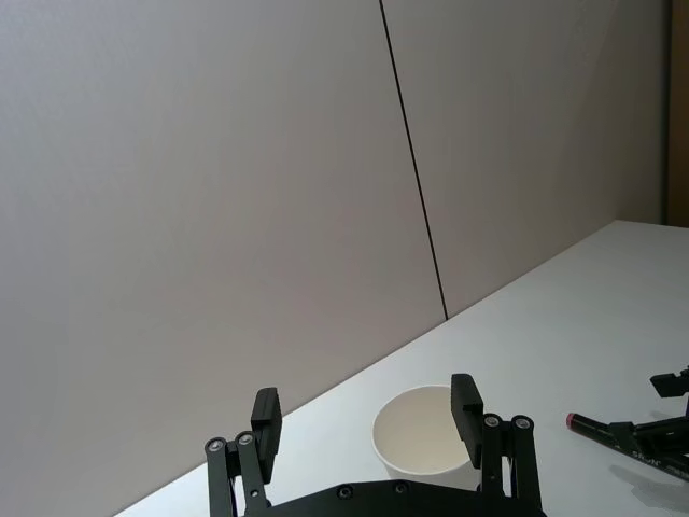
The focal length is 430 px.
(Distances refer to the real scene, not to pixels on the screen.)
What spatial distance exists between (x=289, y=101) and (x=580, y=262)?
0.601m

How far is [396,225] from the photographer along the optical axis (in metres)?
0.623

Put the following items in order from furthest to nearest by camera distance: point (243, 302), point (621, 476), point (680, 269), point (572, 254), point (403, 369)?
point (572, 254) → point (680, 269) → point (403, 369) → point (243, 302) → point (621, 476)

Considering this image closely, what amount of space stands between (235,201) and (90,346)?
22.3 cm

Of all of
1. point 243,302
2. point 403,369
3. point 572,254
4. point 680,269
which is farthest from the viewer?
point 572,254

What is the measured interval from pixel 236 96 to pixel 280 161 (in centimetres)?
8.7

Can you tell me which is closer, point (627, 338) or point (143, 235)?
point (143, 235)

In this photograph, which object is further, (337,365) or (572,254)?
(572,254)

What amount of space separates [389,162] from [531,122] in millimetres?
296

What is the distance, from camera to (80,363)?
455 mm

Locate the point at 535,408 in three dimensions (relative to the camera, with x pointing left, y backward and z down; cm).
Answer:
(-22.9, -50.1, 17.6)

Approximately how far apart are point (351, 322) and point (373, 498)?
19.63 inches

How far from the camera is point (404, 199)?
0.619 metres

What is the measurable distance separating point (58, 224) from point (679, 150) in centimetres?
111.8

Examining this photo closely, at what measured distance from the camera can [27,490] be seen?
0.458m

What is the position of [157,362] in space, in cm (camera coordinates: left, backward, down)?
(21.9, -49.7, 12.0)

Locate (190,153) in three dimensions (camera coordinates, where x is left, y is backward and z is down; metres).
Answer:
(0.167, -0.460, -0.117)

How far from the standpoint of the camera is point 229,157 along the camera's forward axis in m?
0.482

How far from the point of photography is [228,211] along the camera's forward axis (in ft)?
1.627

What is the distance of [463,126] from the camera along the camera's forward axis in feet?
2.105

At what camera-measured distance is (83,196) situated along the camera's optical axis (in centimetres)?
42.0

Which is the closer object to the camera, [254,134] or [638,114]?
[254,134]

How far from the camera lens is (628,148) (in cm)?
87.1
